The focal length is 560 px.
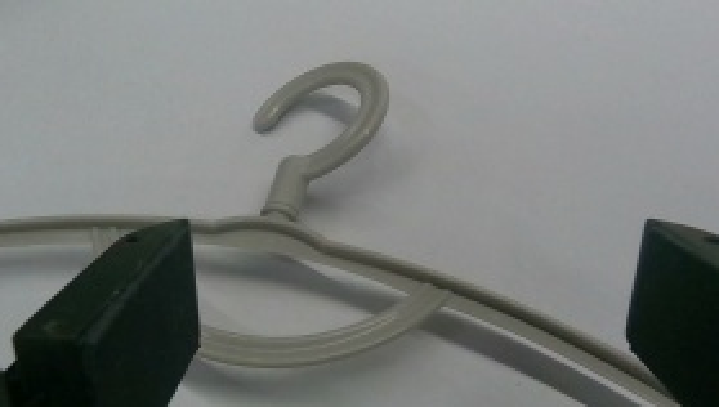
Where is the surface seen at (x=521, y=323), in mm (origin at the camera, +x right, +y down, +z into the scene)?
(55, 41, 188)

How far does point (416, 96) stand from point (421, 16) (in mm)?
58

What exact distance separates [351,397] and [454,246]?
0.224ft

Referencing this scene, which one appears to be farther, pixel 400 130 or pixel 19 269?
pixel 400 130

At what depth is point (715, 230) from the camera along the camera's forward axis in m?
0.21

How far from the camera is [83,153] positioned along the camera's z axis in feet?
0.77

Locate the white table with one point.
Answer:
(586, 73)

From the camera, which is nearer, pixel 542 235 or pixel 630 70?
pixel 542 235

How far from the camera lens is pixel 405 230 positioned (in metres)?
0.21

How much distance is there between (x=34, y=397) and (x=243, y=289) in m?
0.13

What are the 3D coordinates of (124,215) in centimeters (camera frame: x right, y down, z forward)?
(-9.0, 0.5, 21.5)

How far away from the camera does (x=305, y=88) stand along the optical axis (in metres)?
0.25

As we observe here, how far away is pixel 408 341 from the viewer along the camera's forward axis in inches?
7.30

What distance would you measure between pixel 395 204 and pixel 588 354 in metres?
0.09

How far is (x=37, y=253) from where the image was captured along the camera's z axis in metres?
0.21

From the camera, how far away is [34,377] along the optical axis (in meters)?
0.07

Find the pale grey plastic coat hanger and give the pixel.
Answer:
(331, 248)

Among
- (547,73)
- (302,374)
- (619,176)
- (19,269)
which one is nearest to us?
(302,374)

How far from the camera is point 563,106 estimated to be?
0.826ft
